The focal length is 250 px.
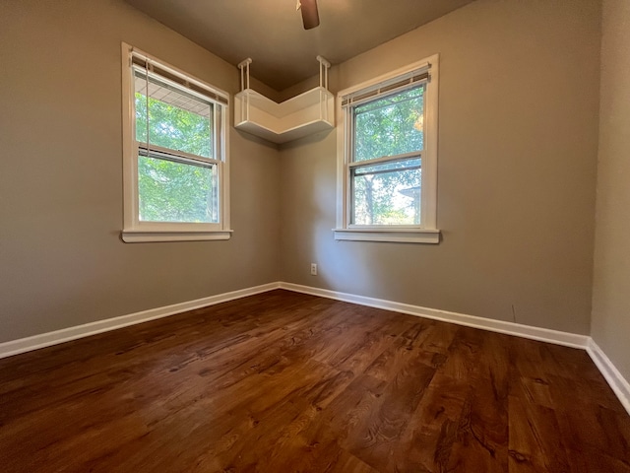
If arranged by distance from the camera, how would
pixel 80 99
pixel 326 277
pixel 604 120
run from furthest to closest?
pixel 326 277 → pixel 80 99 → pixel 604 120

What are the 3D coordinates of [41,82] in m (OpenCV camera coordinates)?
(-1.75, -0.99, 1.63)

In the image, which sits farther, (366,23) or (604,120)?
(366,23)

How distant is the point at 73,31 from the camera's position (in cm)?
174

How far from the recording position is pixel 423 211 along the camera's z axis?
2.23 metres

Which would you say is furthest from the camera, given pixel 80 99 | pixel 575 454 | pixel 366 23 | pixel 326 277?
pixel 326 277

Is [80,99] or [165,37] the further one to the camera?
[165,37]

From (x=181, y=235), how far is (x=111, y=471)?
1.83m

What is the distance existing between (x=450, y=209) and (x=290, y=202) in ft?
5.91

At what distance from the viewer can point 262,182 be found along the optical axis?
3062 millimetres

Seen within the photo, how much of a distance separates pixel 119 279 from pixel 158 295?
13.1 inches

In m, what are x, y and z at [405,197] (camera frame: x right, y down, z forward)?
(0.85, -0.36, 2.38)

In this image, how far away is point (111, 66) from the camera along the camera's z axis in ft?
6.26

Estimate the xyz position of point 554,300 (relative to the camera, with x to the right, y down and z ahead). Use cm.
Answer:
(162, 43, 171)

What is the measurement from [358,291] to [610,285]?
172cm

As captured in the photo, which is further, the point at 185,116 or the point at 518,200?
the point at 185,116

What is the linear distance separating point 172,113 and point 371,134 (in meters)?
1.90

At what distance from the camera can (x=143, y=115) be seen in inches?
83.0

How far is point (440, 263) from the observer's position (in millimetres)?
2154

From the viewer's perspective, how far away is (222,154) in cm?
266

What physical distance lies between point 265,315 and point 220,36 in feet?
8.48

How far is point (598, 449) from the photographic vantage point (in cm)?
87

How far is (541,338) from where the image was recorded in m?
1.75
